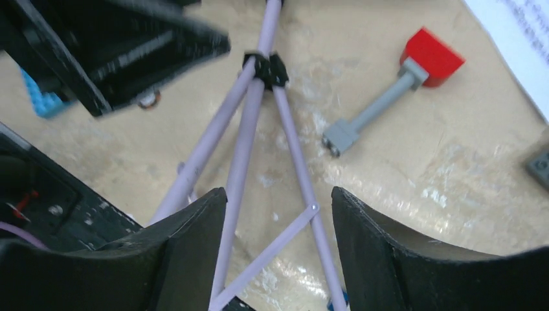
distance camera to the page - 341 mm
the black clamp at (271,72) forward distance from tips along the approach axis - 208 mm
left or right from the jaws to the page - Right
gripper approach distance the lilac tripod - 37 mm
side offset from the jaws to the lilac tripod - 74 mm to the left
